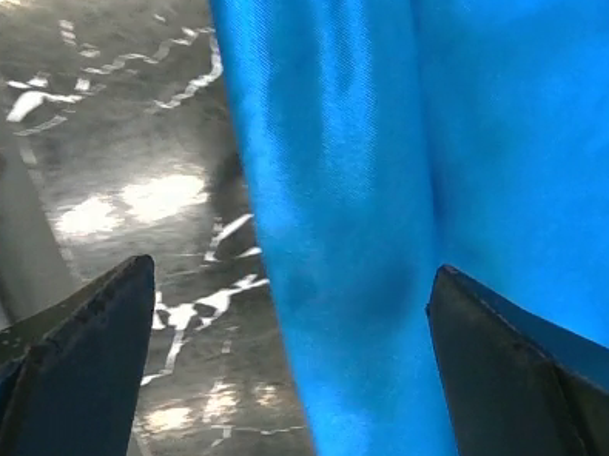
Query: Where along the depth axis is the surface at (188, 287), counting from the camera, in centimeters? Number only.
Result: 19.8
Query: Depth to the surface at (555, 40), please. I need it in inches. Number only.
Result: 6.7
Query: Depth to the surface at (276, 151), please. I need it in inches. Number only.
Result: 6.5
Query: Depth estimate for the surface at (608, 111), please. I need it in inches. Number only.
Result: 7.0
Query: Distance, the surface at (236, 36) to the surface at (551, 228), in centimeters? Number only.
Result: 11.1
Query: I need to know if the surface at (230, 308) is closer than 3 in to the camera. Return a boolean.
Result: False
